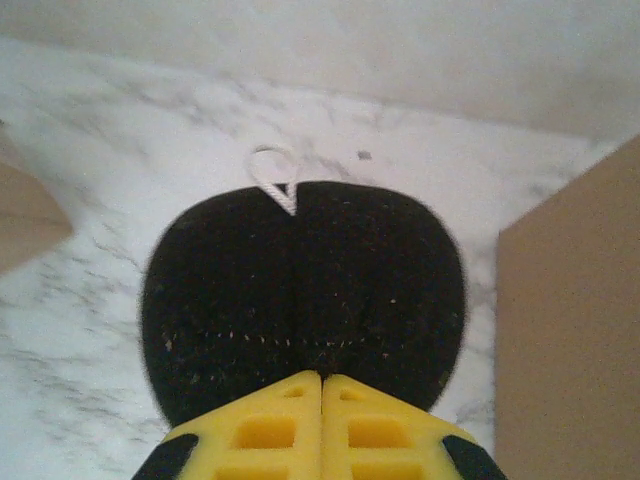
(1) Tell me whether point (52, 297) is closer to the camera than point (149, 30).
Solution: yes
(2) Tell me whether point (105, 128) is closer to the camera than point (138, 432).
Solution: no
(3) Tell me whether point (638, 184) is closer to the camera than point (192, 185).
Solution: yes
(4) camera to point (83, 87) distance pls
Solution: 13.8 inches
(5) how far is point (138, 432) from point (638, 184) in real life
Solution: 12.6 inches
